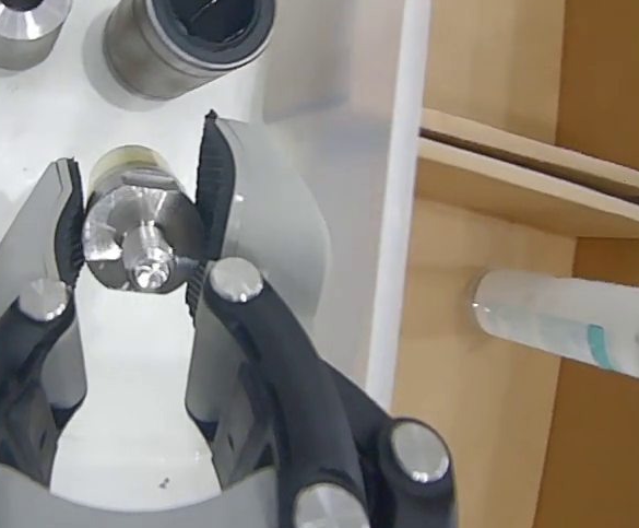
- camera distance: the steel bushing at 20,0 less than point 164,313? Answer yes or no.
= Yes.
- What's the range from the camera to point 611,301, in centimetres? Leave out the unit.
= 28.4
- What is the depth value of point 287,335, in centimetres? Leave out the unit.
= 8.6
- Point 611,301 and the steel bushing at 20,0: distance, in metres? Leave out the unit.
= 0.288
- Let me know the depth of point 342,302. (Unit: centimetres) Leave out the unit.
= 19.9
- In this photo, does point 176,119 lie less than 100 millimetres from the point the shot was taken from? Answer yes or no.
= No.
